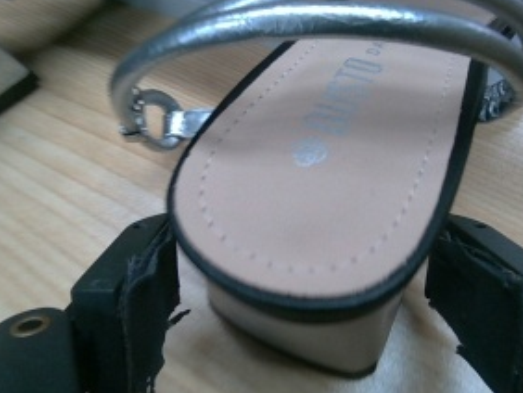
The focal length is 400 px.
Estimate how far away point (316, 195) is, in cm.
7.4
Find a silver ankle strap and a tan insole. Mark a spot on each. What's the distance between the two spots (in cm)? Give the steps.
Silver ankle strap: at (245, 17), depth ≈ 6.2 cm
Tan insole: at (314, 167), depth ≈ 7.8 cm
Gap in the image plane ≈ 2.5 cm
Depth gap = 7.8 − 6.2 = 1.6 cm
Total distance = √(gap in the image plane² + depth gap²) = √(2.5² + 1.6²) = 3.0 cm
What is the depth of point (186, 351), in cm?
11.3
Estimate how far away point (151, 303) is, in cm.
7.5
